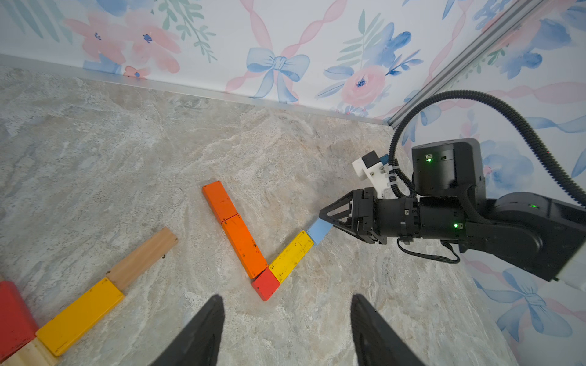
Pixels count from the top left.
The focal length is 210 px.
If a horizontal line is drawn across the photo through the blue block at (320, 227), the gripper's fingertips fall below it.
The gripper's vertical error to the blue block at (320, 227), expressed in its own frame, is 15.1 centimetres down.
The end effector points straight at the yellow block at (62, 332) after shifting 21.6 centimetres to the left and 11.5 centimetres down.
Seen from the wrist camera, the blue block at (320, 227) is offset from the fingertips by 5.9 centimetres to the right.
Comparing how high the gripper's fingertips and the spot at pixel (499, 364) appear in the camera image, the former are higher.
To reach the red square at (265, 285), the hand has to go left.
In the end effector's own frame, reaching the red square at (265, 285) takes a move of 3.3 centimetres to the left, 16.4 centimetres down and 14.1 centimetres forward.
